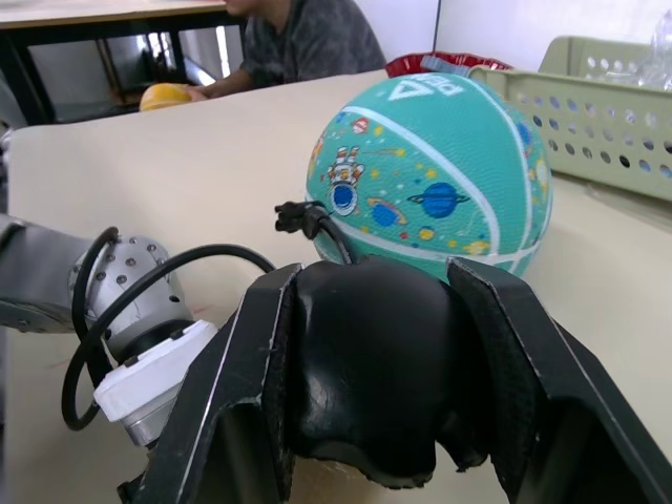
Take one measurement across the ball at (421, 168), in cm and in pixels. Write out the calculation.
Real span ≈ 15.8 cm
Edge pixels: (320, 138), (550, 207)
Apparent span = √((550 − 320)² + (207 − 138)²) = 240 px
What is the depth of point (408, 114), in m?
0.242
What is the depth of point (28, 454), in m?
0.240
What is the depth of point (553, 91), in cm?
44.6
